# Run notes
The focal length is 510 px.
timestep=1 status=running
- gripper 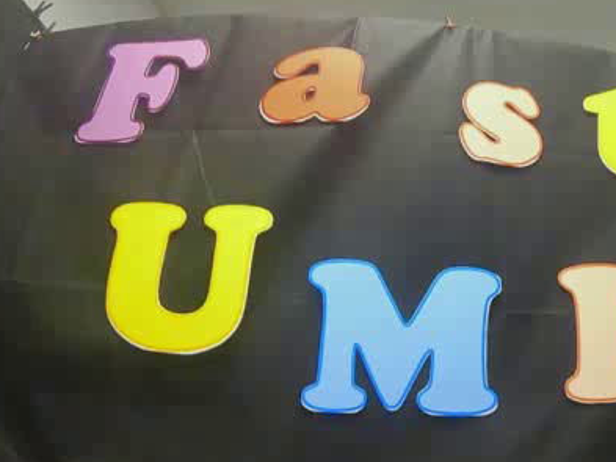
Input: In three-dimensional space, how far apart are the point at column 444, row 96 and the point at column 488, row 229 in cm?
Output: 38.1 cm
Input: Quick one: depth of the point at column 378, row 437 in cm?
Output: 84.7 cm
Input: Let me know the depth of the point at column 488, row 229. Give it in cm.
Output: 96.2 cm
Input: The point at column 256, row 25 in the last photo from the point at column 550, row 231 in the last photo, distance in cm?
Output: 94.7 cm
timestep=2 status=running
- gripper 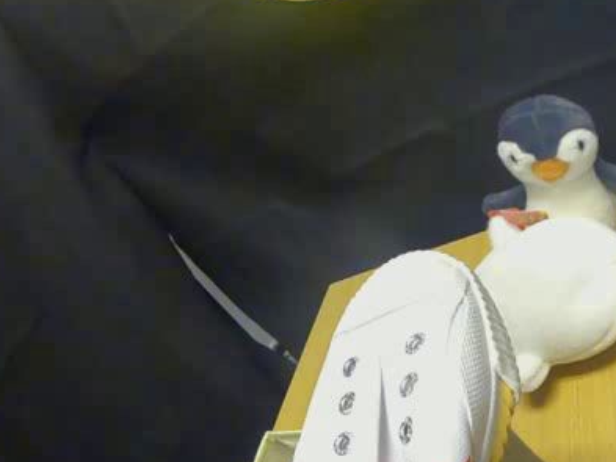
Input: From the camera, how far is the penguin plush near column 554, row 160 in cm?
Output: 46.3 cm
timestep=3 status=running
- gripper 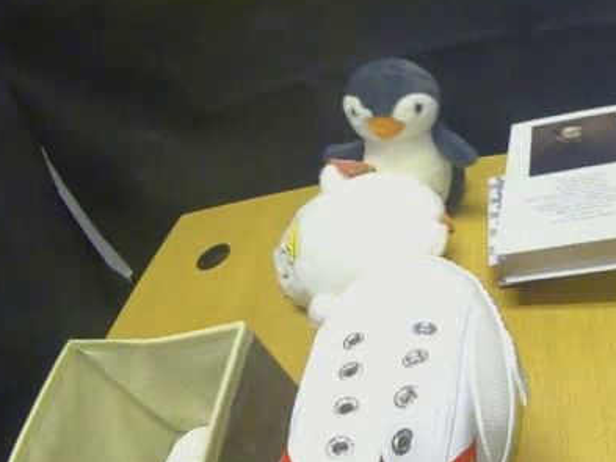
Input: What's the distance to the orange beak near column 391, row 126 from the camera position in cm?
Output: 54.0 cm
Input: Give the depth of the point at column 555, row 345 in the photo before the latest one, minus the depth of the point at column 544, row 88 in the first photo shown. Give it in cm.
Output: -68.1 cm
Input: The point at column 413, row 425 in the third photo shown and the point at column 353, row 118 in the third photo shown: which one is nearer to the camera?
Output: the point at column 413, row 425 in the third photo shown
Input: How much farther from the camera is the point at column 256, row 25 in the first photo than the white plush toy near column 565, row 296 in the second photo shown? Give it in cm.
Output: 86.8 cm
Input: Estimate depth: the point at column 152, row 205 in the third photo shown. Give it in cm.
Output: 105.4 cm
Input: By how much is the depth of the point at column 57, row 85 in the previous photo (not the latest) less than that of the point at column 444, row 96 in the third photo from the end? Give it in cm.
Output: 15.7 cm
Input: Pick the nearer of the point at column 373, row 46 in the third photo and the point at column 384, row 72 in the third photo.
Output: the point at column 384, row 72 in the third photo
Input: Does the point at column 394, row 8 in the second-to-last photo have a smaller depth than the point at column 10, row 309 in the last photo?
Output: yes
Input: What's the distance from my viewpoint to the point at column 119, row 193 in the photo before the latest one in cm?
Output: 101.6 cm
